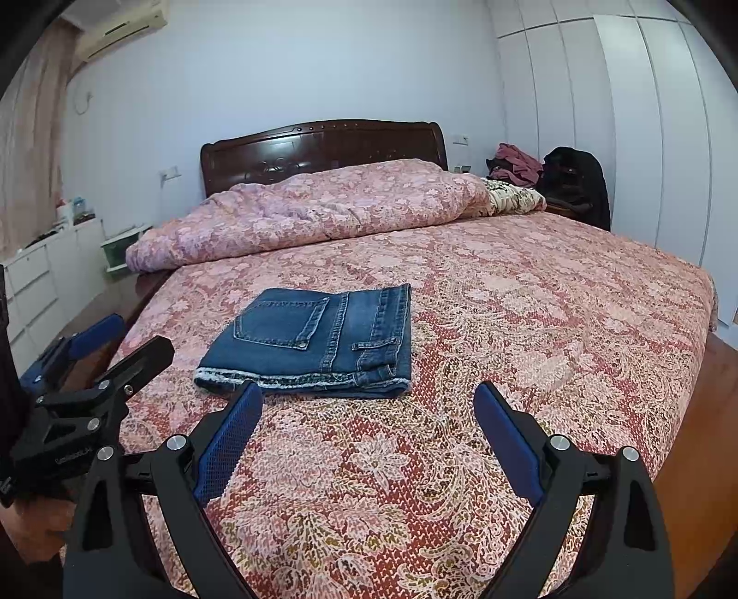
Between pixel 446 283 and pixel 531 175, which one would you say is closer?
pixel 446 283

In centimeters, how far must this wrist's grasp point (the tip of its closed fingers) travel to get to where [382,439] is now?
14.8

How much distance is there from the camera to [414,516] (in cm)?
17.3

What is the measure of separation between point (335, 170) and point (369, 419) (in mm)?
1589

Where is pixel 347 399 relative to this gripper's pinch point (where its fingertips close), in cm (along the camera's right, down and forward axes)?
(-2.5, 6.2, 17.3)

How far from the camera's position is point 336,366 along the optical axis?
0.315 m

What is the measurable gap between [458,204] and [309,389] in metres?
0.952

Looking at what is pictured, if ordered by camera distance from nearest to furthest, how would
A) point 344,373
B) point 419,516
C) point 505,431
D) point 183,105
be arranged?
point 505,431
point 419,516
point 344,373
point 183,105

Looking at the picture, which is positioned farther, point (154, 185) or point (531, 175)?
point (531, 175)

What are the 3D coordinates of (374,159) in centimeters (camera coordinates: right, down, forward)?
(4.0, -107.3, 183.7)

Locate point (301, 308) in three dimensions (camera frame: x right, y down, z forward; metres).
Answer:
(-0.104, -0.001, 0.436)

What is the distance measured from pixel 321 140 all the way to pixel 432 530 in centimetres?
206.1

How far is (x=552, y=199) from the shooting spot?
5.206 feet

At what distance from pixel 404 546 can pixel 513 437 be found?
0.147 metres

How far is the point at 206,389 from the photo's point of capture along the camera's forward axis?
315 millimetres

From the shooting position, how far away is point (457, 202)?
39.43 inches

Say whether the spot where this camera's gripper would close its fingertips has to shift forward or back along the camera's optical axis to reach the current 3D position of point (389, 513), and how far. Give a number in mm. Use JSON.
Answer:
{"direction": "forward", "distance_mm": 48}

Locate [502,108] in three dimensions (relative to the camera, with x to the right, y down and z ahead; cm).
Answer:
(133.7, -201.5, 209.7)

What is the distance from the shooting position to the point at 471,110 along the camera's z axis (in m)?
2.027

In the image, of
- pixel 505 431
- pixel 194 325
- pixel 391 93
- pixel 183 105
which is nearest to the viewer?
pixel 505 431

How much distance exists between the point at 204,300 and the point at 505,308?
23.95 inches

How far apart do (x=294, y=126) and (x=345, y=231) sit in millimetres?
1309

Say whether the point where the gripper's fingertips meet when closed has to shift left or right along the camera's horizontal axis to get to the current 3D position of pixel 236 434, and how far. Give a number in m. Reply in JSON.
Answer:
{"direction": "left", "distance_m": 0.048}

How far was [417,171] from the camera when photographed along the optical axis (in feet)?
4.666

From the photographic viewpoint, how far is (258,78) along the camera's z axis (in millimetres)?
1409

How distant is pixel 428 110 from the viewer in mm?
1918

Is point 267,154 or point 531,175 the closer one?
point 267,154
